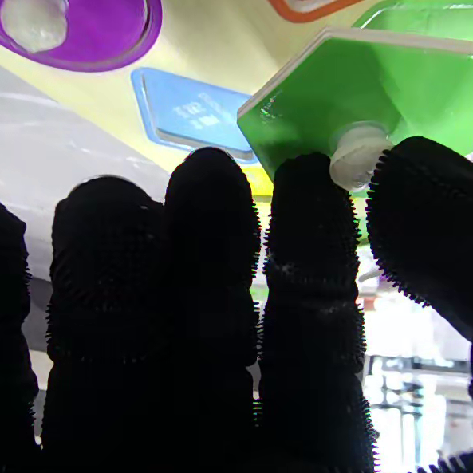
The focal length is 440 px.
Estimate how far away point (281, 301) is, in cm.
9.9
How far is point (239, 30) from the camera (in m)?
0.11
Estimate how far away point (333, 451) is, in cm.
9.2
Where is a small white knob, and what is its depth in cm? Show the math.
Location: (34, 8)
Opposite edges: (0, 15), (65, 15)
Span in pixels = 65 - 0 = 65 px
Actual span ≈ 1.4 cm
Depth = focal length · actual span / span in pixels = 440 · 1.4 / 65 = 9.5 cm
